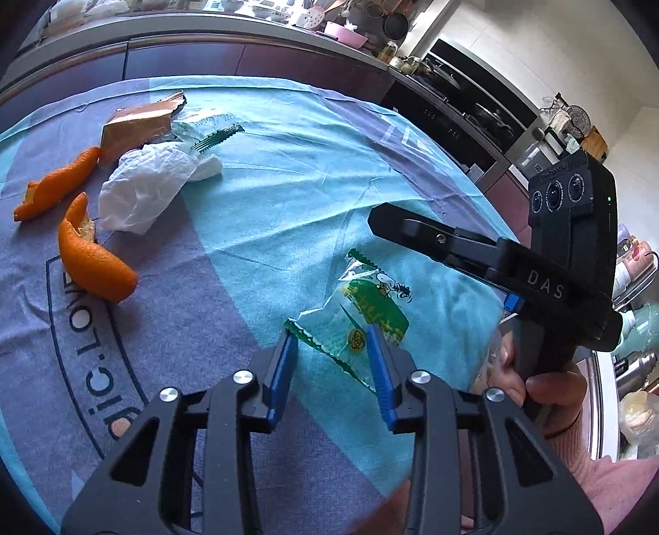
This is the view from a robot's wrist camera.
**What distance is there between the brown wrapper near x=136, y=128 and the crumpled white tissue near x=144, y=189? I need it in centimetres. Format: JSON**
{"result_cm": 6.7}

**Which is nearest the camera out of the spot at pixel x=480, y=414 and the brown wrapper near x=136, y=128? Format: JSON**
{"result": "spot at pixel x=480, y=414"}

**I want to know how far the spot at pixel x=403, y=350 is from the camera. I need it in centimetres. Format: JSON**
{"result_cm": 9.7}

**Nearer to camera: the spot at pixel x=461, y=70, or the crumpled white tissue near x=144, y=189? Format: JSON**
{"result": "crumpled white tissue near x=144, y=189"}

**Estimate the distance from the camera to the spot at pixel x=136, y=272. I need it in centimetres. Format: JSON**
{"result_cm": 10.3}

